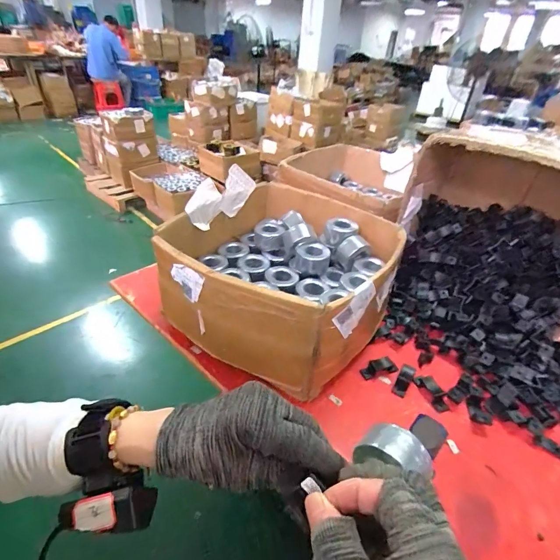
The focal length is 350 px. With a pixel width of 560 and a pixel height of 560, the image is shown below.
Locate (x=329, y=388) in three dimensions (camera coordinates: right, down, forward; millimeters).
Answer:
(76, 166, 529)

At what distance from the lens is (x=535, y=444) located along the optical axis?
1.560 ft

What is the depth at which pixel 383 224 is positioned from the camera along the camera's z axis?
0.645m

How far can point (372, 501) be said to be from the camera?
0.206 metres

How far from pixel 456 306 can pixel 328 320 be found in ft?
1.092

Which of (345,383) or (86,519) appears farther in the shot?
(345,383)

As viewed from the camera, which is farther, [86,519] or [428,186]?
[428,186]

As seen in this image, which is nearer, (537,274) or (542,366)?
(542,366)

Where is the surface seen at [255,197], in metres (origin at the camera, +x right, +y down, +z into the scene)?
(-0.053, -0.177, 0.747)

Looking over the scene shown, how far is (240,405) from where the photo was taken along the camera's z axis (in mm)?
243

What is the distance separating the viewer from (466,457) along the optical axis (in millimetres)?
457

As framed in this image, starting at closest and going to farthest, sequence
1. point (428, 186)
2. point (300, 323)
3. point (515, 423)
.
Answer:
point (300, 323) → point (515, 423) → point (428, 186)

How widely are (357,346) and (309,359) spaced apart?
4.57 inches

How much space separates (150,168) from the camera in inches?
104.74

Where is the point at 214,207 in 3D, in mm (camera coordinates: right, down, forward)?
(-126, -138, 663)

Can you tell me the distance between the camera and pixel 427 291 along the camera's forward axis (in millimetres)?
658

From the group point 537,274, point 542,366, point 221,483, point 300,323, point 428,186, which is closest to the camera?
point 221,483

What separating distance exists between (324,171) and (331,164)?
0.097 ft

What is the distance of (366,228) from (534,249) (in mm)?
313

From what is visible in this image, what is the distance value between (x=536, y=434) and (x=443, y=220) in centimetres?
42.4

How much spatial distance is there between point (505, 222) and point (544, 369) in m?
0.299

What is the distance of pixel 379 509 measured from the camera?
0.650ft

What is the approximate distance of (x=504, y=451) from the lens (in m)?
0.466
